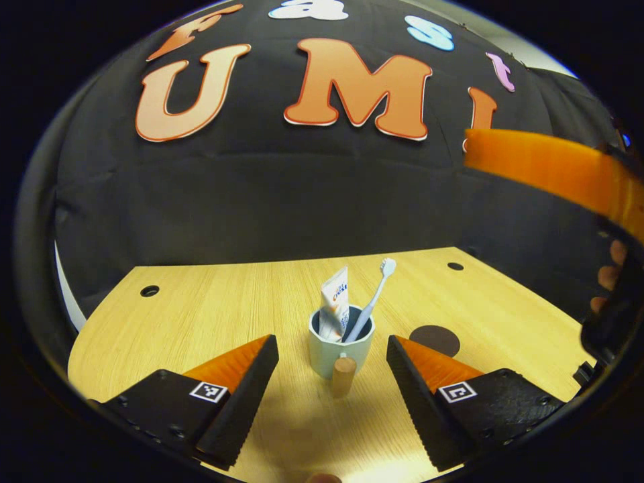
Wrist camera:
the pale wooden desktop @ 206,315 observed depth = 0.374 metres
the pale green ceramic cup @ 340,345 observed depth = 0.208 metres
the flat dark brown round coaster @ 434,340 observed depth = 0.313 metres
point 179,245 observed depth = 0.509 metres
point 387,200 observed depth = 0.580 metres
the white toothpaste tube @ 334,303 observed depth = 0.214 metres
